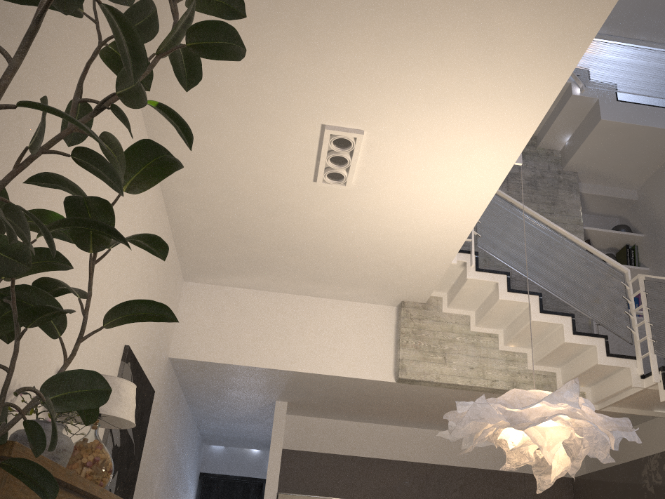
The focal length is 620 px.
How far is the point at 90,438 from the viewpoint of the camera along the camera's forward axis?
3.03 meters

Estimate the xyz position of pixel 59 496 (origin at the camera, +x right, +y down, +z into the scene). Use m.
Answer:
(-0.90, 0.81, 2.01)

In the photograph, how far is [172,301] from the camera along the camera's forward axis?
587 centimetres

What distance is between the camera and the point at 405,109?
3.86 meters

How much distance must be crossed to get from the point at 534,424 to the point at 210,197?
3.01 metres

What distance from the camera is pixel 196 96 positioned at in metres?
3.92

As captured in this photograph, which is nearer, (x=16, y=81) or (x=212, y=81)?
(x=16, y=81)

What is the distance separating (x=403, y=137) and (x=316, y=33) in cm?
99

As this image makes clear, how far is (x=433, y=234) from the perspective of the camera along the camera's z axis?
5.15 m

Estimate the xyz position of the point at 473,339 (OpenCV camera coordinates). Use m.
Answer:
(1.43, 0.91, 6.25)

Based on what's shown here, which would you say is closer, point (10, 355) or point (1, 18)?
point (1, 18)

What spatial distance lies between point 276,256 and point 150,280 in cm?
126

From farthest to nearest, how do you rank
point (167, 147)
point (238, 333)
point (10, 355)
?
point (238, 333), point (167, 147), point (10, 355)

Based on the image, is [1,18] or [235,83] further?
[235,83]

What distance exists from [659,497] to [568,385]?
11.8 feet

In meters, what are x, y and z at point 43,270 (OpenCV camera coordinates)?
(-0.93, 0.07, 2.01)

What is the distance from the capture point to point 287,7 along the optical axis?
10.7 feet

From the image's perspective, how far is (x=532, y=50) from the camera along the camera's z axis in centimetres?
337

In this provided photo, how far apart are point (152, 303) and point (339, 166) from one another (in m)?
2.87

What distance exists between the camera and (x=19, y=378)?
262cm

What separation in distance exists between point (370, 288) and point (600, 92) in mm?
3299

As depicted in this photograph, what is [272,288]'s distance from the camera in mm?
6356

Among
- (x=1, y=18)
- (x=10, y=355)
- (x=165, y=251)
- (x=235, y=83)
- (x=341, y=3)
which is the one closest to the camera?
(x=165, y=251)
